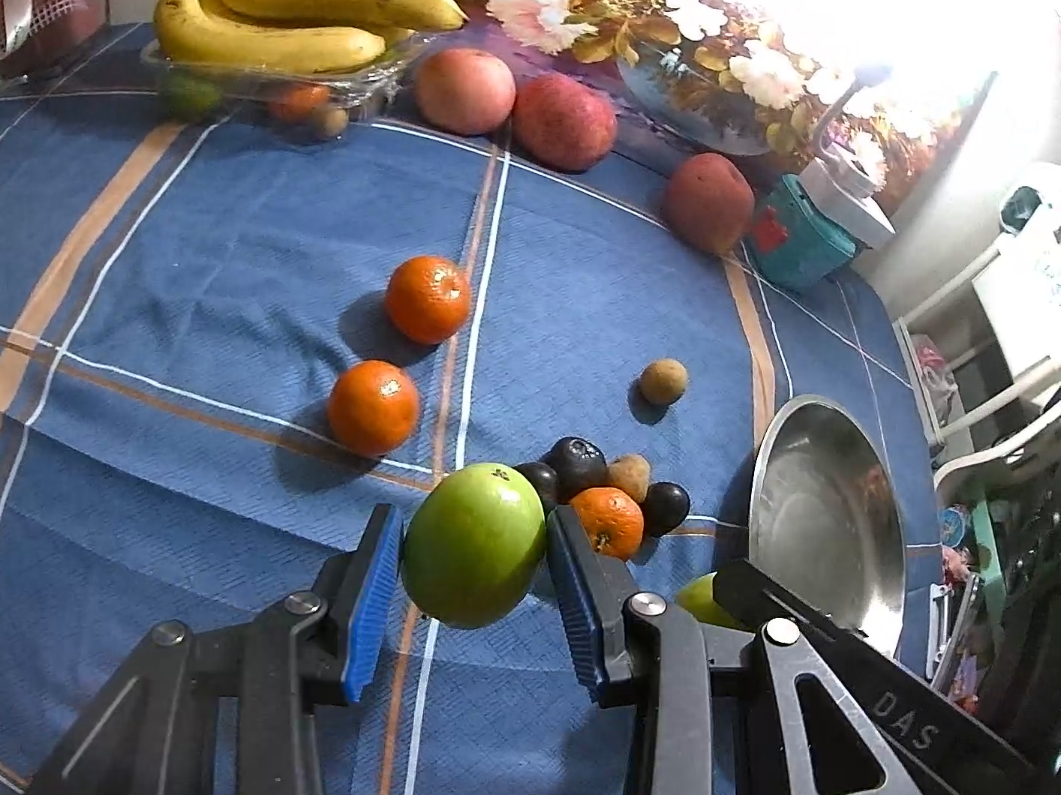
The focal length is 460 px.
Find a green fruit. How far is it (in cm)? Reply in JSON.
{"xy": [475, 539], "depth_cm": 10.0}
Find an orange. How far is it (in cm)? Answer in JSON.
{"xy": [375, 400], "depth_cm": 16.4}
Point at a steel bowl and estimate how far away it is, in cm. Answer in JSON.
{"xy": [825, 529], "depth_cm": 24.9}
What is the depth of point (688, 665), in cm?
5.6
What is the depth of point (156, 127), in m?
0.222
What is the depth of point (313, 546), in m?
0.161
